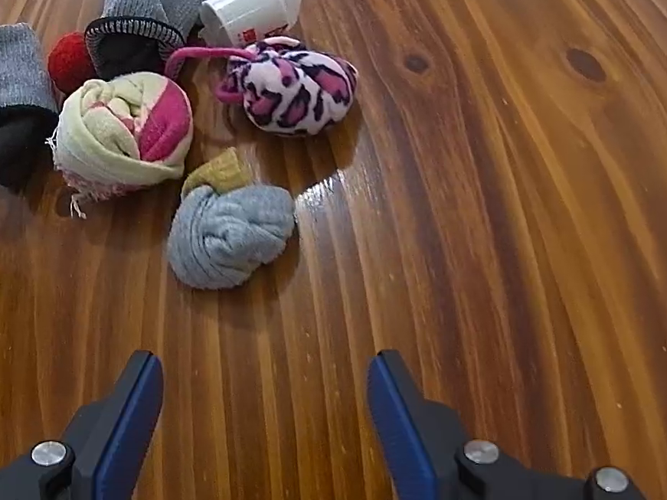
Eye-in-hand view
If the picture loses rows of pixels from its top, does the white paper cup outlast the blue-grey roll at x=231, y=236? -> no
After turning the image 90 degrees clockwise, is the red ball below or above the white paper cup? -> above
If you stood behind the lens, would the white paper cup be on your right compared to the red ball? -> yes
